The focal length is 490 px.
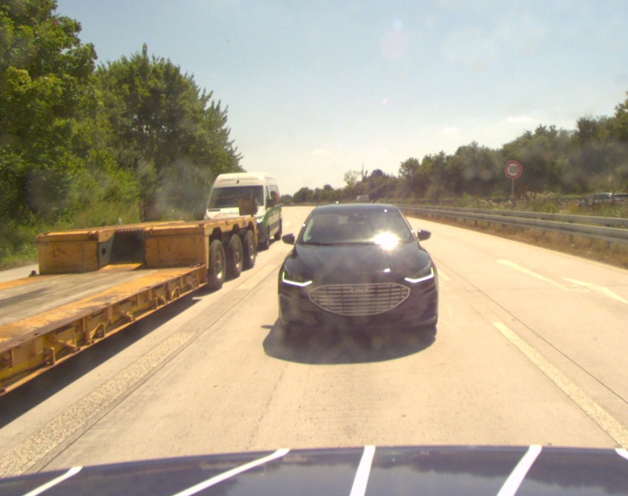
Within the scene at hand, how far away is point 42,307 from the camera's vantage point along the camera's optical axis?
6.33 m

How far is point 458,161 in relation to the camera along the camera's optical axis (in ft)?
245

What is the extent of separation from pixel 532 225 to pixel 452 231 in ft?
19.9

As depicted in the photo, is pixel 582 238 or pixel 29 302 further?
pixel 582 238

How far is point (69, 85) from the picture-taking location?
16743 millimetres

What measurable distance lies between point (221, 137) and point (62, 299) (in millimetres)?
36055

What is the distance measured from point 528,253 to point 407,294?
9156mm

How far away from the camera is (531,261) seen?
37.4 ft

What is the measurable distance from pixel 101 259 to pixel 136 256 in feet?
1.93

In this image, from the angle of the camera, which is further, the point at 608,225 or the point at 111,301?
the point at 608,225

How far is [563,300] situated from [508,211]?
50.6ft

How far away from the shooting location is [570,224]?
13060 millimetres

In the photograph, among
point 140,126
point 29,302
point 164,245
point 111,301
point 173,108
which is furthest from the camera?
point 140,126

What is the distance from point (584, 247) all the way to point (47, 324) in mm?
11878

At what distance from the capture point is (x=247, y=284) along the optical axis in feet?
33.3

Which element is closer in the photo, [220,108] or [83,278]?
[83,278]

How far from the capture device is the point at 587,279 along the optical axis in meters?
8.71

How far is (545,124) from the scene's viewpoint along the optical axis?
184 feet

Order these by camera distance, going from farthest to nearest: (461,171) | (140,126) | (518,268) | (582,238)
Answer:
(461,171) > (140,126) > (582,238) > (518,268)

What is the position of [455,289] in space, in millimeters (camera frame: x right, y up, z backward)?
(2558, -723, -8602)

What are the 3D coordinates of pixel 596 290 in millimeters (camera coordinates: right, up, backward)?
(4756, -717, -7791)

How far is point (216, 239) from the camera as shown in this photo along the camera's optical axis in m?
9.47

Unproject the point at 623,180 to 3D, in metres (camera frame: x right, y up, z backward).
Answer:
(24.59, 5.27, -35.73)
